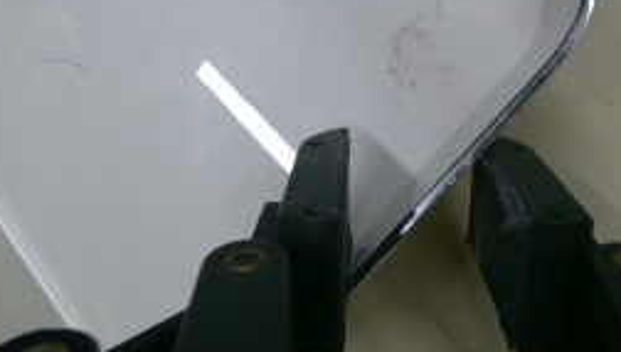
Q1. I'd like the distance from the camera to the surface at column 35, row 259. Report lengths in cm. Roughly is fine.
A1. 13 centimetres

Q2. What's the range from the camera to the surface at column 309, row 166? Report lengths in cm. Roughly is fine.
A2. 8 centimetres

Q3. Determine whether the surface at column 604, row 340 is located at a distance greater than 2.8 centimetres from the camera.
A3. Yes

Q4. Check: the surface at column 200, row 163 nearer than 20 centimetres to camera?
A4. Yes

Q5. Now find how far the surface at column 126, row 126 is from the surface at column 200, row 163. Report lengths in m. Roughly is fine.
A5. 0.02 metres

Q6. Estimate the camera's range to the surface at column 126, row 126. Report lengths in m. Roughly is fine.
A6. 0.13 metres

